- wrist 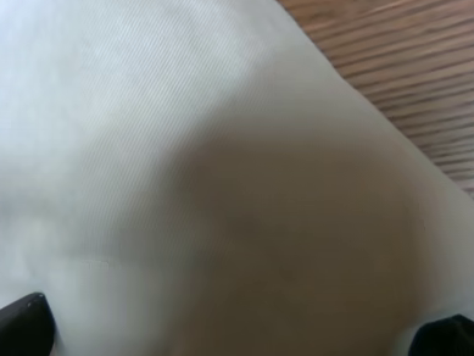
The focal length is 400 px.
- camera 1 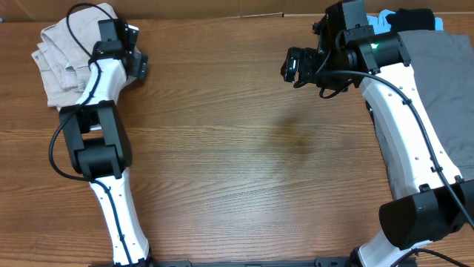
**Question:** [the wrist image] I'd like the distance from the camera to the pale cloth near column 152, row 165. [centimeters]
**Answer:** The camera is 12.0cm from the pale cloth near column 152, row 165.

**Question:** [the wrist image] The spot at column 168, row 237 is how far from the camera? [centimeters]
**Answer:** Its depth is about 11.5cm.

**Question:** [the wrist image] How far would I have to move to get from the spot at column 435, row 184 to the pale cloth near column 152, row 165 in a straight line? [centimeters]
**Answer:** Roughly 7.8cm.

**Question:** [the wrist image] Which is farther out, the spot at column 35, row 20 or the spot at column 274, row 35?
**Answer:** The spot at column 35, row 20 is further away.

